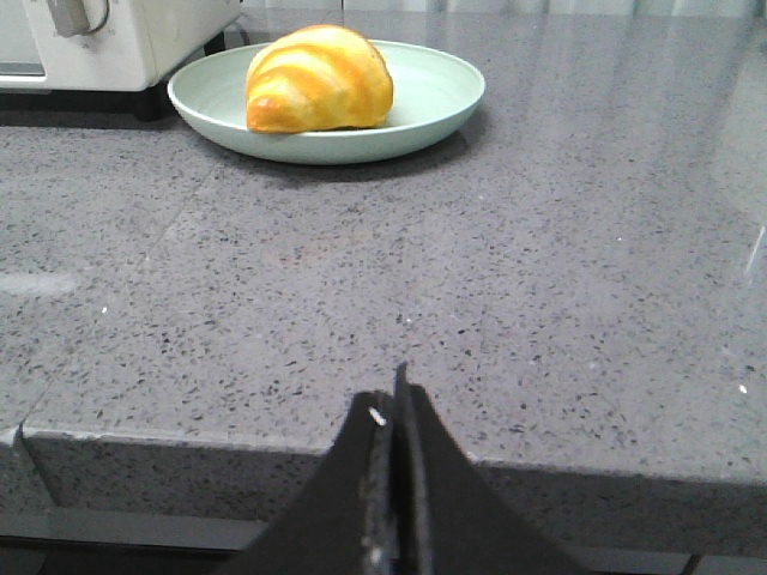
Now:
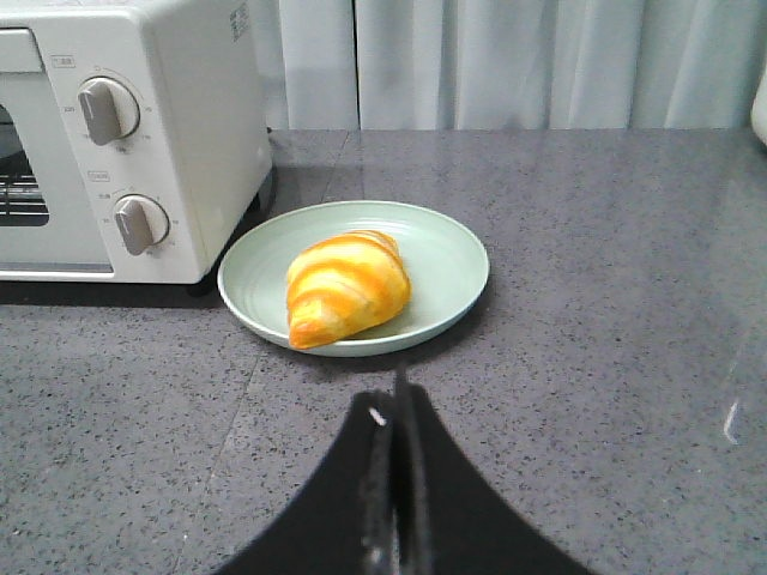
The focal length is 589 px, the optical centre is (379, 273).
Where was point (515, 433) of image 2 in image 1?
[514, 230]
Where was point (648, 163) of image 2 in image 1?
[657, 38]
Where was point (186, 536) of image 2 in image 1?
[106, 308]
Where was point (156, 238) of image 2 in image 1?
[92, 24]
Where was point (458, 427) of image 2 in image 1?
[446, 225]
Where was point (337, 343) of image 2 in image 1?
[305, 133]
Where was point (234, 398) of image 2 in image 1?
[180, 198]
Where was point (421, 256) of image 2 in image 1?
[407, 93]
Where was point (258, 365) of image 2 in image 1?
[212, 174]
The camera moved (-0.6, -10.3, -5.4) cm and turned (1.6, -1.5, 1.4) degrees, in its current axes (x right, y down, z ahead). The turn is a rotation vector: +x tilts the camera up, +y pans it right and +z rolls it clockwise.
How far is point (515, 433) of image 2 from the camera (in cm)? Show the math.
Match in image 1: (514, 230)
Lens distortion: small
Without the rotation = (514, 230) rotated by (-1.6, 1.5, -1.4) degrees = (529, 243)
Shift in y = 243 - 433 = -190 px
Pixels from centre = 243 - 273 = -30 px
Depth = (focal length * move down - pixels from centre * move ahead) / shift = (589 * (-10.3) - (-30) * (-5.4)) / (-190) = (-6066.7 - 162) / (-190) = -6228.7 / (-190) = 32.8 cm
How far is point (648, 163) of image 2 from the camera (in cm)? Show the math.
Match in image 1: (657, 38)
Lens distortion: small
Without the rotation = (657, 38) rotated by (-1.6, 1.5, -1.4) degrees = (667, 47)
Shift in y = 47 - 163 = -116 px
Pixels from centre = 47 - 273 = -226 px
Depth = (focal length * move down - pixels from centre * move ahead) / shift = (589 * (-10.3) - (-226) * (-5.4)) / (-116) = (-6066.7 - 1220.4) / (-116) = -7287.1 / (-116) = 62.8 cm
